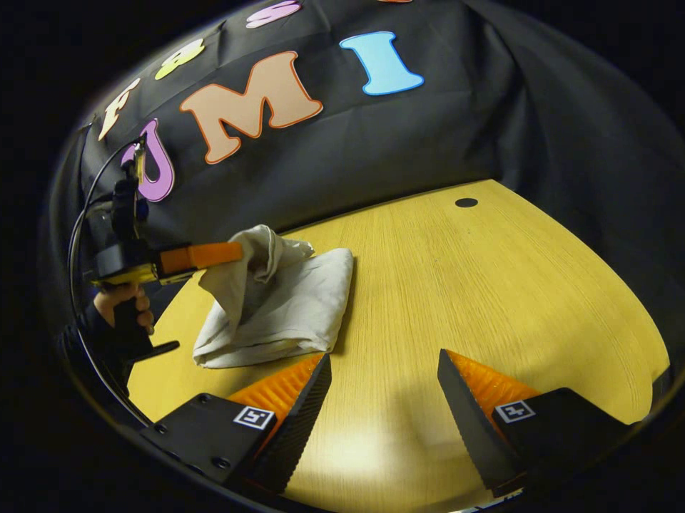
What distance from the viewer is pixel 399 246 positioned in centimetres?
50.6

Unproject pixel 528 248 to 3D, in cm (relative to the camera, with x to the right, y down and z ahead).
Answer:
(32.9, -2.0, 31.1)

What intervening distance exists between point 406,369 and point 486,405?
0.197m

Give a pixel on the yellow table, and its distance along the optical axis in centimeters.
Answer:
(493,285), 29.1 centimeters

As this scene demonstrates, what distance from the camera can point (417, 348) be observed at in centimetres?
26.4

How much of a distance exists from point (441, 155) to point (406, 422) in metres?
0.754

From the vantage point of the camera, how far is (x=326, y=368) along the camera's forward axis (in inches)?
5.37

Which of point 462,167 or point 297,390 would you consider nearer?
point 297,390

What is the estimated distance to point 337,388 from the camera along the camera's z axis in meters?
0.259

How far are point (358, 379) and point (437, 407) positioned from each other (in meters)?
0.113

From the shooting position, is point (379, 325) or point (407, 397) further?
point (379, 325)

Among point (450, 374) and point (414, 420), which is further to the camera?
point (414, 420)

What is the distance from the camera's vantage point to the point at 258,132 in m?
0.650

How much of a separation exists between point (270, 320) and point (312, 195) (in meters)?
0.544

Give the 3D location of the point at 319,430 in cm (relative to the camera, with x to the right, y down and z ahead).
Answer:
(-4.2, 24.5, 20.7)

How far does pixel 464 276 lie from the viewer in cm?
33.6

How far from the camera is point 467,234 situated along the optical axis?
1.411 ft

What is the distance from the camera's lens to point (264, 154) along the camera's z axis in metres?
0.702
